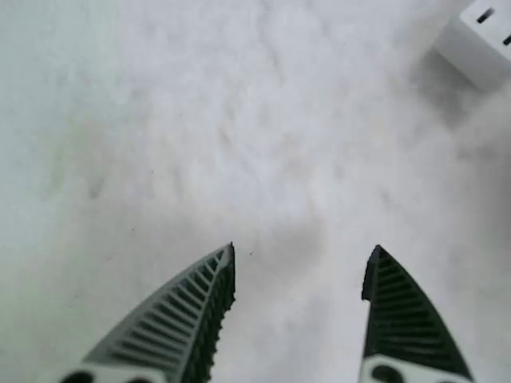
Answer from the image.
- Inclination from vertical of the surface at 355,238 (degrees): 90 degrees
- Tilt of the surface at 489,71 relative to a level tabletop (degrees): 64 degrees
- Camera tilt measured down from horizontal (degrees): 76 degrees
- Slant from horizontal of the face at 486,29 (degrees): 4 degrees
